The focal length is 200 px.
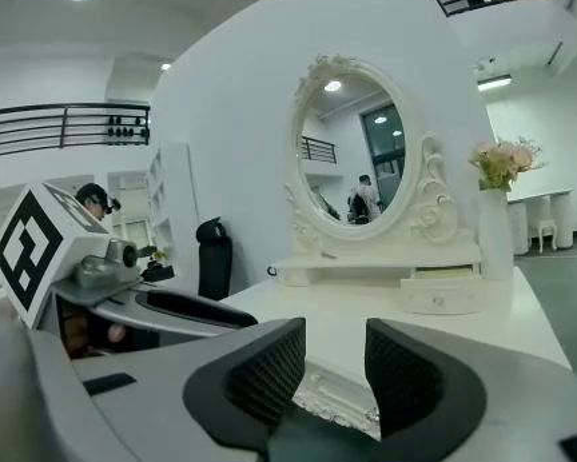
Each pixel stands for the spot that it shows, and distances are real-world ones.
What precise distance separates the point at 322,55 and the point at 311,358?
926mm

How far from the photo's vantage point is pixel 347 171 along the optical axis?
0.710 m

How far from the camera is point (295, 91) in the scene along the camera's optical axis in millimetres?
727

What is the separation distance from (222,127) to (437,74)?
1279mm

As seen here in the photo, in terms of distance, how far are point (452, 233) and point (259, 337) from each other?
583mm

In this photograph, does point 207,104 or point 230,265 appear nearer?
point 230,265

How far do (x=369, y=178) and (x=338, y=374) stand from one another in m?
0.594

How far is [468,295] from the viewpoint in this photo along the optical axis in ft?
0.944

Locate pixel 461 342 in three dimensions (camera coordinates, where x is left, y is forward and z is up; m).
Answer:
(-0.069, 0.059, -0.049)

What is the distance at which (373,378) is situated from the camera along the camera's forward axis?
0.092 metres

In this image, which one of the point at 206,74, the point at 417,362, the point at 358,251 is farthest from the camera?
the point at 206,74

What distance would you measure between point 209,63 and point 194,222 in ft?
4.412

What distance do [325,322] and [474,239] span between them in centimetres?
46.9

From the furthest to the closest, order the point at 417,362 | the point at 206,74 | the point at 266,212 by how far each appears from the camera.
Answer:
the point at 206,74 > the point at 266,212 > the point at 417,362

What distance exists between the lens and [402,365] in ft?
0.227

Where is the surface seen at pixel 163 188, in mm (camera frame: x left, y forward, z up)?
(1077, 1648, 343)

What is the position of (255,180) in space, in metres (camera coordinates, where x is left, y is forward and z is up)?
(0.183, 1.099, 0.270)

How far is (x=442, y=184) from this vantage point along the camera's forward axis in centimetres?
44.2

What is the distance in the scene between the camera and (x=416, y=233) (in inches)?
20.66

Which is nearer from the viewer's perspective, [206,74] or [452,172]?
[452,172]

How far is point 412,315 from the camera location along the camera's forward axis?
0.371 m

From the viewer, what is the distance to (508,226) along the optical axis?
31.5cm

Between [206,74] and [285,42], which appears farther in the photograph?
[206,74]
